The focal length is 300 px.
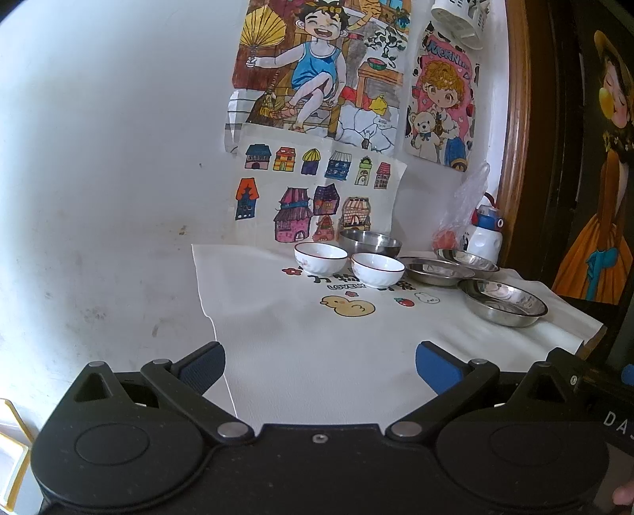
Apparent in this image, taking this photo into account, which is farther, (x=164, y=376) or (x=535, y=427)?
(x=164, y=376)

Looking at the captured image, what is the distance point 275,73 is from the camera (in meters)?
0.459

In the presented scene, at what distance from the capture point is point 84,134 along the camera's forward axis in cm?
35.7

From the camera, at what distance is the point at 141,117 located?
0.396 metres

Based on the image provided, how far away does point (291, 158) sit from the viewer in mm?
543

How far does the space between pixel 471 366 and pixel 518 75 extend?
959mm

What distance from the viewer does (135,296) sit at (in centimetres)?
50.6

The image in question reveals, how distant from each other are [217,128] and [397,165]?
405 millimetres

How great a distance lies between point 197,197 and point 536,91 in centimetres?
96.0

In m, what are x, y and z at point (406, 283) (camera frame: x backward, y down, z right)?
(-0.504, 0.017, 0.152)

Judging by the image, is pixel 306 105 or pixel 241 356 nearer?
pixel 241 356

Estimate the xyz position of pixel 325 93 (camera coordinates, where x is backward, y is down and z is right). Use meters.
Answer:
(-0.516, -0.360, 0.011)

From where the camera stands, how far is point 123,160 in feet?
1.347

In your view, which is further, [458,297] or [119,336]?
[119,336]

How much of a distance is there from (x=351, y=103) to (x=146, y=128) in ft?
1.340

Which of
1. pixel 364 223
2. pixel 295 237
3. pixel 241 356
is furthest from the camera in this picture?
pixel 364 223

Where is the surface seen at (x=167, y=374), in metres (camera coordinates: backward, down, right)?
(-0.081, 0.032, -0.049)

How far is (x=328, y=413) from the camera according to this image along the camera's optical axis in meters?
0.208

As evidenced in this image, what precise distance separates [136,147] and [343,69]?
43.5 cm

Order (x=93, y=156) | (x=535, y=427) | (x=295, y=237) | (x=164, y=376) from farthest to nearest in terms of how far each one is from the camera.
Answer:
(x=295, y=237)
(x=93, y=156)
(x=164, y=376)
(x=535, y=427)

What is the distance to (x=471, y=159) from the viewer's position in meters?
0.741

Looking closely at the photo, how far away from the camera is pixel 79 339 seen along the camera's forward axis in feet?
1.553

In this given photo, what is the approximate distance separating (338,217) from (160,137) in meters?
0.402
